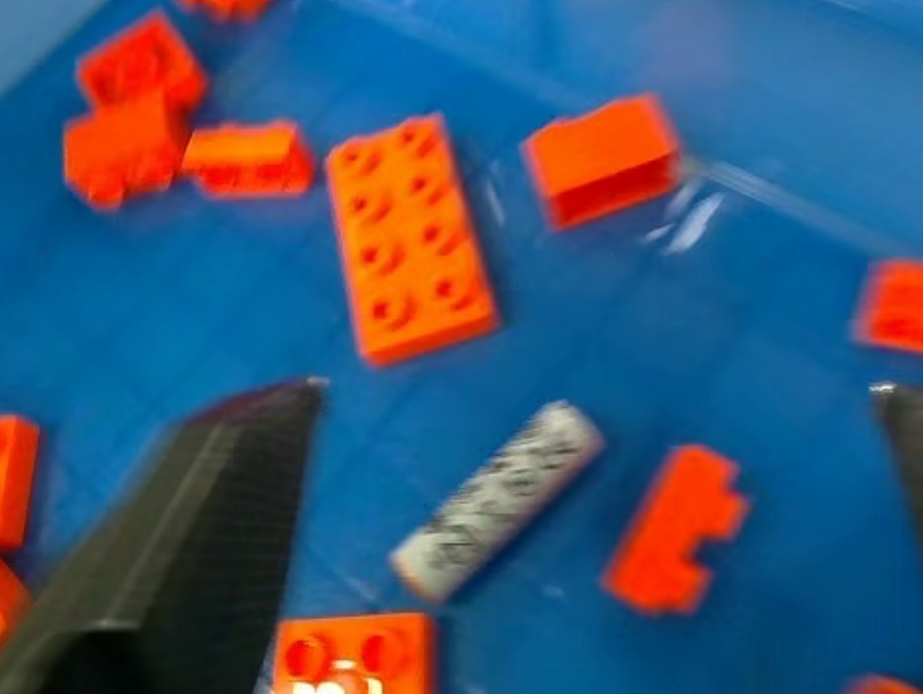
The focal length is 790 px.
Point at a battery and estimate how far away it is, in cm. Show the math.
Pixel: (500, 498)
Edges: (408, 588), (585, 417)
Size in pixels = √((585 - 408)² + (588 - 417)²) = 246 px
Real size ≈ 5.0 cm
Depth = focal length · real size / size in pixels = 790 · 5.0 / 246 = 16.1 cm
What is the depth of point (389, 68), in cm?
22.4
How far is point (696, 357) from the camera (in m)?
0.17
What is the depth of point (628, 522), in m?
0.16
